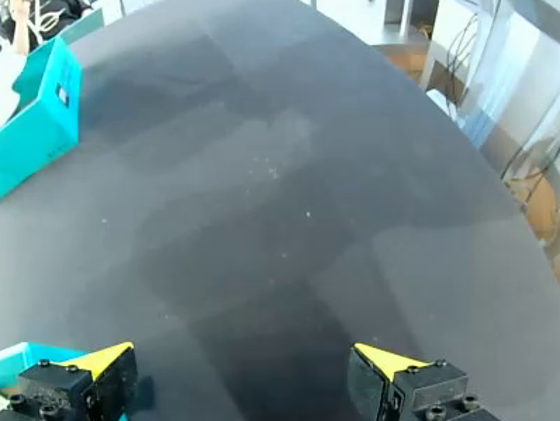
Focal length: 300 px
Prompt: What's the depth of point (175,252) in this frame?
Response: ~36.6 cm

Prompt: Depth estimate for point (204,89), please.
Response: ~51.7 cm

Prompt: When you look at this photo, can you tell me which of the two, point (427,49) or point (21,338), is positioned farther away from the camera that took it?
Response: Point (427,49)

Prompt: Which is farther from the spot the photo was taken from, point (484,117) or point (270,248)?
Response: Point (484,117)

